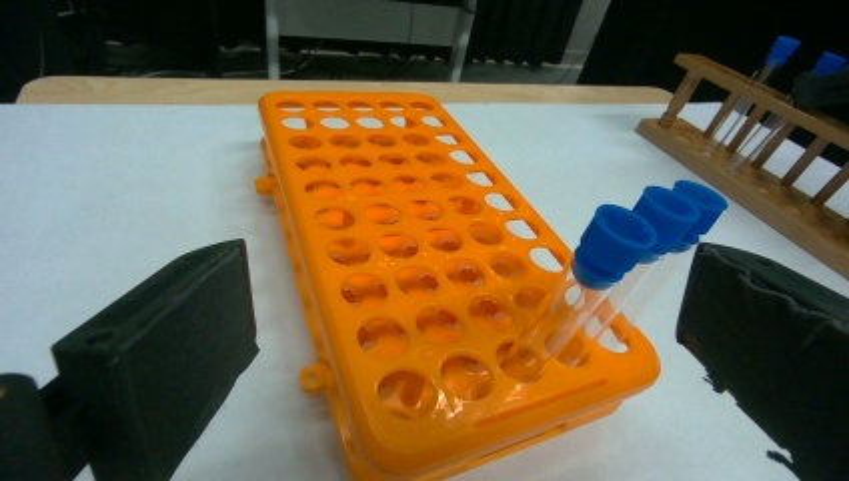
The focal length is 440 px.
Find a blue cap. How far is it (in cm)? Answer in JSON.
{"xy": [617, 239], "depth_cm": 10.7}
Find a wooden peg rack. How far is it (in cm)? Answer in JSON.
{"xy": [797, 215], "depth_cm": 36.7}
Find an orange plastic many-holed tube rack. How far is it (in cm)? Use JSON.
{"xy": [429, 255], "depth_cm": 19.0}
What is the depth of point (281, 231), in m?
0.254
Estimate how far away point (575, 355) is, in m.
0.163
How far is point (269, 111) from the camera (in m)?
0.259
